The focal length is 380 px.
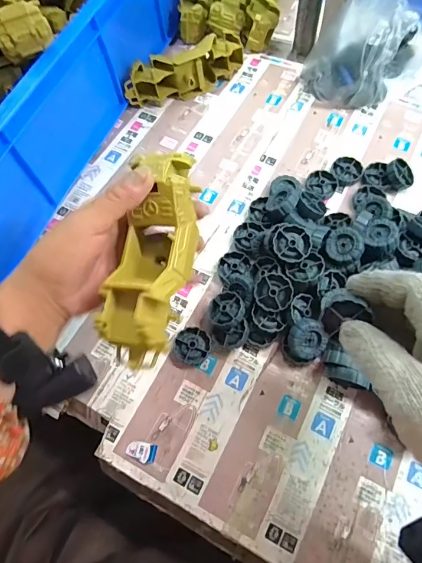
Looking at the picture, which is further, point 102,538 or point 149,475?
point 102,538

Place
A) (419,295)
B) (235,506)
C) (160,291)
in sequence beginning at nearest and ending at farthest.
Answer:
(419,295), (160,291), (235,506)

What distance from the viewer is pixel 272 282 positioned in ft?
1.28

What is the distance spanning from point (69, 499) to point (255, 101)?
0.57 metres

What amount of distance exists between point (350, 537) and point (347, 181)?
38.7 centimetres

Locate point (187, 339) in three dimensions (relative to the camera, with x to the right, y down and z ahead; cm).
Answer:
(-2.5, 6.1, 40.5)

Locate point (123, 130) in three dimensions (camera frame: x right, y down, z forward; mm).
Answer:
(-127, -220, 552)

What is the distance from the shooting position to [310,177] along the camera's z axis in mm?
484

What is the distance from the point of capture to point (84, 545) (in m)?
0.41

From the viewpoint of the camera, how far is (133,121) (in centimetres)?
55.8

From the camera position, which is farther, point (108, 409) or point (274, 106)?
point (274, 106)

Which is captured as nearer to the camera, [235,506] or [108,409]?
[235,506]

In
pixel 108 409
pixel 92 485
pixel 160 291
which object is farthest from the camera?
pixel 92 485

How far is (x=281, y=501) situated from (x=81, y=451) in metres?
0.24

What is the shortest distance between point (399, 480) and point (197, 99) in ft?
1.77

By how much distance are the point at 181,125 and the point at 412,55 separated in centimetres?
34.7

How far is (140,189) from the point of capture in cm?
28.8

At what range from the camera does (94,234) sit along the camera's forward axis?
0.28 metres

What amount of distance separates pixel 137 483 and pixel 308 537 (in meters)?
0.17

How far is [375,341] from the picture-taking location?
252 mm

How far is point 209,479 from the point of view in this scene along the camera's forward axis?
0.36m

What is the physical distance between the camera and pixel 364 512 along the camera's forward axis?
0.35 meters

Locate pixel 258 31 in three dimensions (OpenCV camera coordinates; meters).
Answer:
(0.069, -0.367, 0.556)
